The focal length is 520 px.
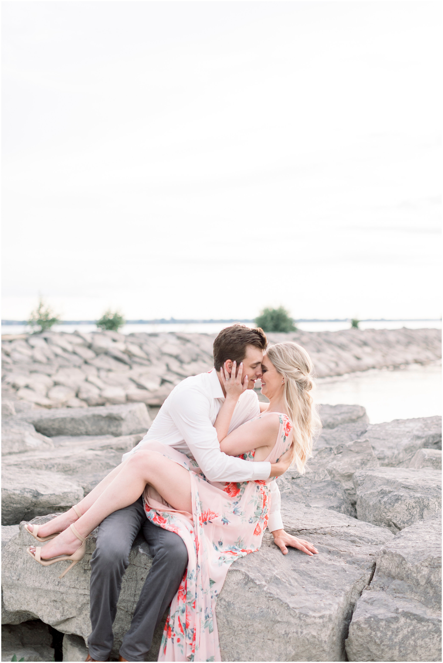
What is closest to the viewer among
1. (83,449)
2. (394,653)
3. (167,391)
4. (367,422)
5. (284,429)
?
(394,653)

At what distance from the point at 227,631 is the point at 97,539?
69 centimetres

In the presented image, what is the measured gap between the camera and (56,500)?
3.62 m

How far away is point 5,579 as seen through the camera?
2662 mm

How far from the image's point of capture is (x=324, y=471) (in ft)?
13.1

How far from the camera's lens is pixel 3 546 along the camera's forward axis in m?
2.72

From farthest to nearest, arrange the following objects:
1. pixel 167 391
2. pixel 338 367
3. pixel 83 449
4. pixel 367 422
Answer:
pixel 338 367 → pixel 167 391 → pixel 367 422 → pixel 83 449

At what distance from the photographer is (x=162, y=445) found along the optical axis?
2676 mm

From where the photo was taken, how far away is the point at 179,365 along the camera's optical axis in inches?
487

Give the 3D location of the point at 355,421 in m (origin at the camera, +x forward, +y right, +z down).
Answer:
(6.03, 1.55, 1.04)

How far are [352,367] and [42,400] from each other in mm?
9304

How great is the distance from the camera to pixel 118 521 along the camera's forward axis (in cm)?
242

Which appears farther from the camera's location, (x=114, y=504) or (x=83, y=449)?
(x=83, y=449)

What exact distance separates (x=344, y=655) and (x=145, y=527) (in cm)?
106

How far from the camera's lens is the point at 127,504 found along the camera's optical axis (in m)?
2.46

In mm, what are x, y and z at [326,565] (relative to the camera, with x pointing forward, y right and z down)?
(2510, 504, 1121)

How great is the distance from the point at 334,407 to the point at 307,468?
97.8 inches

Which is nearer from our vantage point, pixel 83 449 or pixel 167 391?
pixel 83 449

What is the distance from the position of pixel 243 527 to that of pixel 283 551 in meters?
0.26

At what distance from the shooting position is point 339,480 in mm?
3949

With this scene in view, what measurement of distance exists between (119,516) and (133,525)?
8cm

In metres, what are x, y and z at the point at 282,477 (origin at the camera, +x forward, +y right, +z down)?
(3.97, 0.46, 1.10)

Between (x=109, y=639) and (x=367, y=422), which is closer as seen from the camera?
(x=109, y=639)
